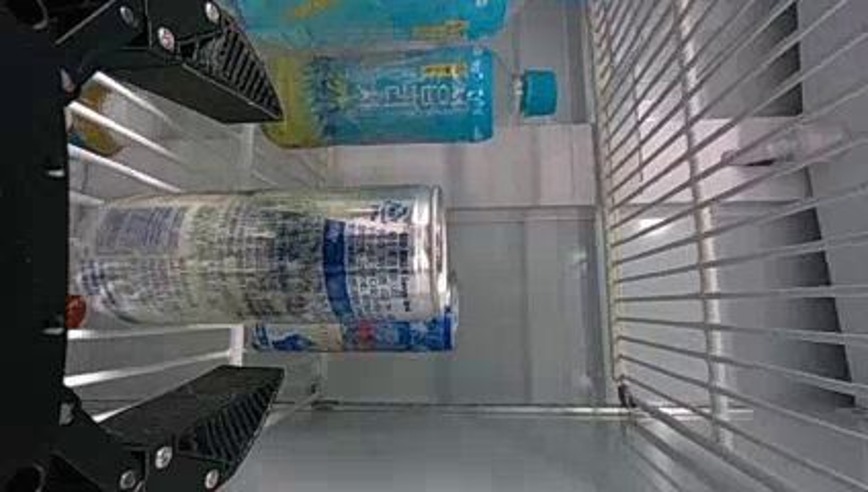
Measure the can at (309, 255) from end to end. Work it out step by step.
Real size ~ 13.1 cm
Edges: (78, 260), (444, 253)
Apparent size = sqrt((444 - 78)**2 + (260 - 253)**2) = 366 px
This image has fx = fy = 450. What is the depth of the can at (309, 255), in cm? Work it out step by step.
Depth = focal length * real size / apparent size = 450 * 13.1 / 366 = 16.1 cm
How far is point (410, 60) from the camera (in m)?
0.29
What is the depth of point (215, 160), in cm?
42.3
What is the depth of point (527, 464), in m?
0.26
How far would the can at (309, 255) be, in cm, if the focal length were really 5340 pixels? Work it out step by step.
Depth = focal length * real size / apparent size = 5340 * 13.1 / 366 = 191.1 cm
